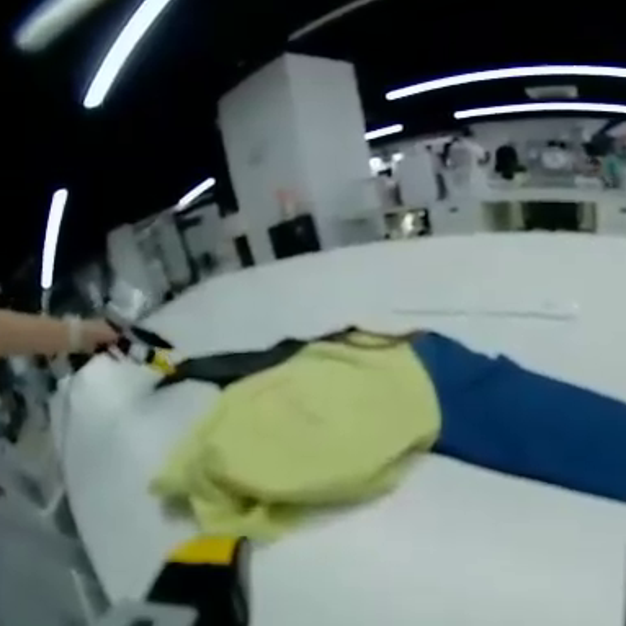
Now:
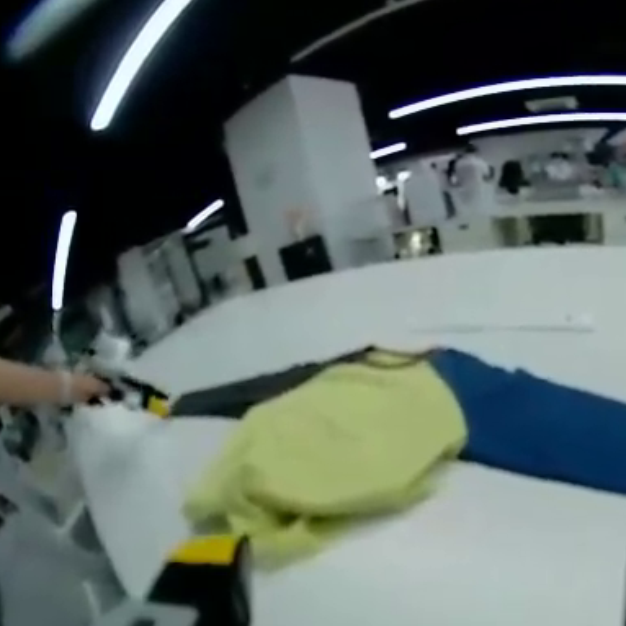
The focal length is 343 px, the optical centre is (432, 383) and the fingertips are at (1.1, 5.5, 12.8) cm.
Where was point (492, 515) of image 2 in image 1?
[462, 512]
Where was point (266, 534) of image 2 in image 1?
[227, 519]
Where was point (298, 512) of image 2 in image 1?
[258, 497]
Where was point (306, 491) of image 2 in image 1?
[269, 476]
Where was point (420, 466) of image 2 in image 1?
[390, 456]
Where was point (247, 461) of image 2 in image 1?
[211, 442]
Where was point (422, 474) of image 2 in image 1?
[391, 465]
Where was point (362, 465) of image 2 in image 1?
[330, 450]
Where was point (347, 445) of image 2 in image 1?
[317, 429]
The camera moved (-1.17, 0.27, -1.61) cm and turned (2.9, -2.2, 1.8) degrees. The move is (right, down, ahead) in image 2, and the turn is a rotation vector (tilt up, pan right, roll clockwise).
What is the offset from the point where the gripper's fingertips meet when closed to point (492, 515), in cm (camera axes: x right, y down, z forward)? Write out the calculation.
In image 1: (462, 512)
Lens distortion: too large to triangulate
Depth by eye ≈ 25.0 cm
Right of the camera ≈ 4.7 cm
Down from the camera ≈ 10.3 cm
From the fingertips = (right, down, depth) − fingertips = (4.7, 10.3, 25.0) − (1.1, 5.5, 12.8) = (3.6, 4.8, 12.2) cm
Between the fingers? no
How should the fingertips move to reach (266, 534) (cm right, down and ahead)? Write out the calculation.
In image 1: (227, 519)
Lens distortion: too large to triangulate
Depth by eye ≈ 24.9 cm
Right of the camera ≈ -14.3 cm
Down from the camera ≈ 13.0 cm
From the fingertips = (right, down, depth) − fingertips = (-14.3, 13.0, 24.9) − (1.1, 5.5, 12.8) = (-15.4, 7.5, 12.1) cm
Between the fingers? no
